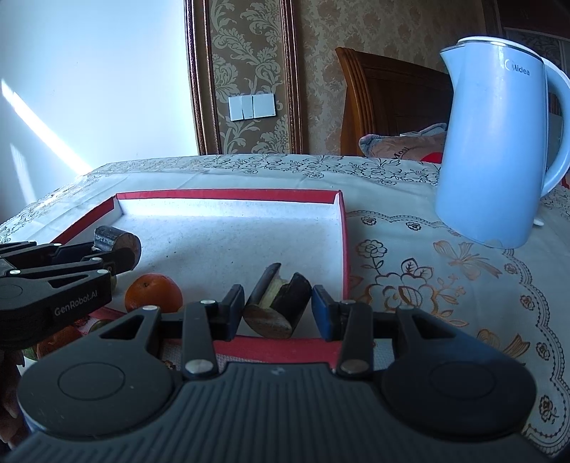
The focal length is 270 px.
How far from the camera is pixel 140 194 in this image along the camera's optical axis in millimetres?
333

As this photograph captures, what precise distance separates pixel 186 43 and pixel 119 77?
265 millimetres

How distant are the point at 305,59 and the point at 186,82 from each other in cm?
50.2

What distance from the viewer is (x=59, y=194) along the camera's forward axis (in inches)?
20.49

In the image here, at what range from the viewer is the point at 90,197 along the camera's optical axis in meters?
0.45

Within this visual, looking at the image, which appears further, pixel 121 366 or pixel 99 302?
pixel 99 302

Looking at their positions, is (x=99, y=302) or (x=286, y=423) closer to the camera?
(x=286, y=423)

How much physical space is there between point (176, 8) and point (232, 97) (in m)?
0.42

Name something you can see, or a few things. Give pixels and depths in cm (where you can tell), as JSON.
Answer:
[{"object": "orange", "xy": [154, 291], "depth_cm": 16.3}, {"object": "tall light-blue kettle", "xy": [498, 142]}, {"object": "embroidered tablecloth", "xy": [409, 270], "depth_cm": 21.1}]

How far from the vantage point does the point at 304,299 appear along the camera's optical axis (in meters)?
0.13

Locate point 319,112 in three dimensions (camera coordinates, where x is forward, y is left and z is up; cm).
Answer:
(107.8, -18.4, 49.5)

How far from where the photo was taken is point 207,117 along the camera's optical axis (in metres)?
0.85

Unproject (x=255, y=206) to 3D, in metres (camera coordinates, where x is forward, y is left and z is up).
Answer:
(0.304, 0.025, 0.023)

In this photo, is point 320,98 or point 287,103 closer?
point 287,103

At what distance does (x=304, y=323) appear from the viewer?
16.3 cm

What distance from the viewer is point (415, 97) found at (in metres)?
1.14

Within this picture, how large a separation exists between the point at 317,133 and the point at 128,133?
2.559ft

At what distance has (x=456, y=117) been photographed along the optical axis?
238 mm
